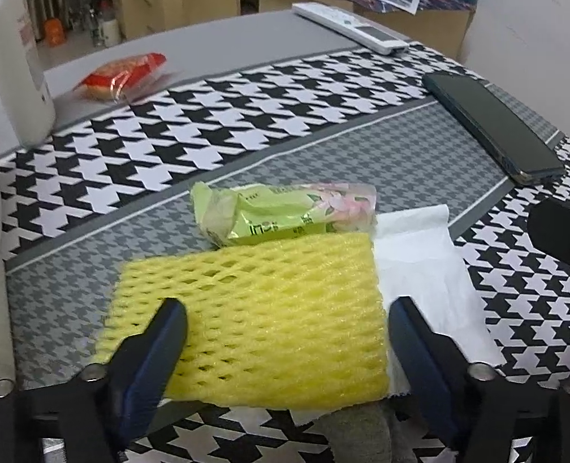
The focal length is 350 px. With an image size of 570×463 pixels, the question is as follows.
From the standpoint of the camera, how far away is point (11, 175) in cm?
20.2

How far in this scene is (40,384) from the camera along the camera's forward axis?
12.1cm

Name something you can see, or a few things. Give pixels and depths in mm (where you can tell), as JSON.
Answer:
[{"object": "yellow foam net", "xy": [267, 314]}, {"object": "green tissue pack", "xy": [284, 212], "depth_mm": 145}, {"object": "pump bottle", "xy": [7, 37]}, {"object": "white remote", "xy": [349, 26], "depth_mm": 373}, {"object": "grey sock", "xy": [375, 461], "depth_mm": 86}, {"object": "black phone", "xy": [491, 122], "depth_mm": 259}]

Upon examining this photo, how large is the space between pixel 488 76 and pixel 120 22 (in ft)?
8.010

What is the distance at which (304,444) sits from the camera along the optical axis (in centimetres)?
12.0

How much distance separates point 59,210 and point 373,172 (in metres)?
0.205

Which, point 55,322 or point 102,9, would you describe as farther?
point 102,9

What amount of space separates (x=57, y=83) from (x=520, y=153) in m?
0.453

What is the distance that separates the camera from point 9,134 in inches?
9.22

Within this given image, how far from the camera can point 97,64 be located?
316 mm

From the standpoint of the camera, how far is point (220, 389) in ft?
0.336

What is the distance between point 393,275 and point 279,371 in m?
0.077

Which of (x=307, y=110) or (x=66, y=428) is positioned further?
(x=307, y=110)

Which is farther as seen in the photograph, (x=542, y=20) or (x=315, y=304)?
(x=542, y=20)

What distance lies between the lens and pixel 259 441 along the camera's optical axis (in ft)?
0.392

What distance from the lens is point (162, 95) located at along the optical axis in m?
0.269

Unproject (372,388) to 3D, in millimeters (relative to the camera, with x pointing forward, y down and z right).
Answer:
(98, 49, 27)

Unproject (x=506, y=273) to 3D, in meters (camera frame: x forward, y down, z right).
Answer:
(0.176, 0.027, 0.131)
